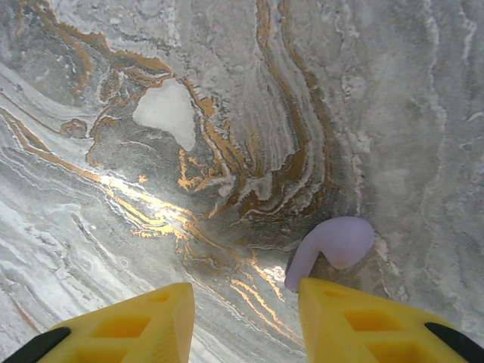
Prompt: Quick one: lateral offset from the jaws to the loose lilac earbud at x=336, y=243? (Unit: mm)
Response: Something like 27 mm right.

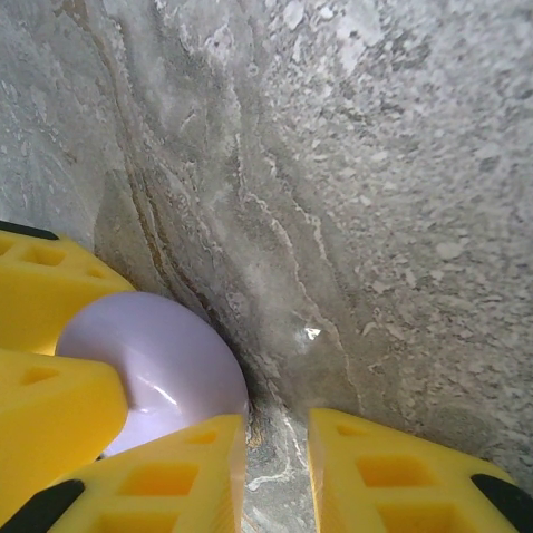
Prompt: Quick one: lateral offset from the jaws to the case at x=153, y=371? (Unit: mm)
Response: Something like 24 mm left.

